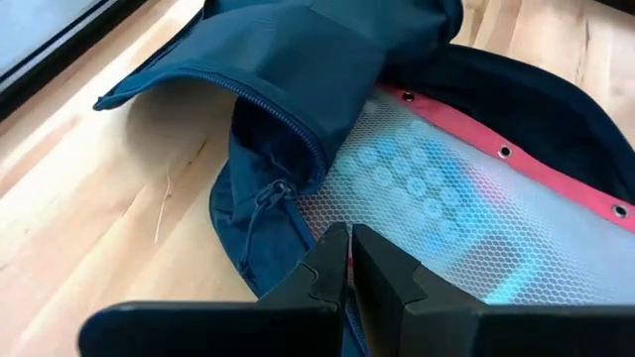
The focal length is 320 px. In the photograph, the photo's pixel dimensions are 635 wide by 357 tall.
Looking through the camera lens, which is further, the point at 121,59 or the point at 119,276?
the point at 121,59

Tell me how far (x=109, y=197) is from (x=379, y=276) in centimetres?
26.6

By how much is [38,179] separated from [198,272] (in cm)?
15.5

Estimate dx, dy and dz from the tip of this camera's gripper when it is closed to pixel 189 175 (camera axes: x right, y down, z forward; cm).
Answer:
(-12.4, -2.5, 17.0)

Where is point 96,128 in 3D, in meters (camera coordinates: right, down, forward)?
(-0.201, -0.048, 0.287)

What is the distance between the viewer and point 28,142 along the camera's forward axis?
27.3 cm

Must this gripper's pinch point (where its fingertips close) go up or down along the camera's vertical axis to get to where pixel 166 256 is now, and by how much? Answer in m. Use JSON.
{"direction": "down", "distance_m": 0.039}

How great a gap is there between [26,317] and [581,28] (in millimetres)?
708

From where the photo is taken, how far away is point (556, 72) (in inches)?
16.21

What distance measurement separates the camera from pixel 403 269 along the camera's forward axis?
7.2 centimetres

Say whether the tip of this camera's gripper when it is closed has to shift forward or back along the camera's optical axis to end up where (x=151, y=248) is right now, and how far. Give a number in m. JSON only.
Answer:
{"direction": "forward", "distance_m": 0.140}

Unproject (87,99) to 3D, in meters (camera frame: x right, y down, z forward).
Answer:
(-0.218, -0.077, 0.298)

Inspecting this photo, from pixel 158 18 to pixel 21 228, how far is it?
24.9 cm

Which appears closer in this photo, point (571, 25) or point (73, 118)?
point (73, 118)

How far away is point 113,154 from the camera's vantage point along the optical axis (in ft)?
0.913

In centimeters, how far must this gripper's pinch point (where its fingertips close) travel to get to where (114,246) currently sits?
22.0

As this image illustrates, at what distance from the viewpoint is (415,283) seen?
65mm

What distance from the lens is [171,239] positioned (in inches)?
10.03

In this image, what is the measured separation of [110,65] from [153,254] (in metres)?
0.202

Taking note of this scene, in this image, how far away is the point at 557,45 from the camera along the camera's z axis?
438 millimetres

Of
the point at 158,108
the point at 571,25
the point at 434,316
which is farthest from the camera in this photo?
the point at 571,25

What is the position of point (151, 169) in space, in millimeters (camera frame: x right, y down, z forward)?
(-146, -11, 277)

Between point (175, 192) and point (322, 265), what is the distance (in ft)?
0.766

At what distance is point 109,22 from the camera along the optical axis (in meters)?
0.339

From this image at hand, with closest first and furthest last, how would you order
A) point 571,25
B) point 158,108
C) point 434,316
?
1. point 434,316
2. point 158,108
3. point 571,25

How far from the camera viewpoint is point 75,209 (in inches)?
10.01

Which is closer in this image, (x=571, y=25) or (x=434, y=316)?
(x=434, y=316)
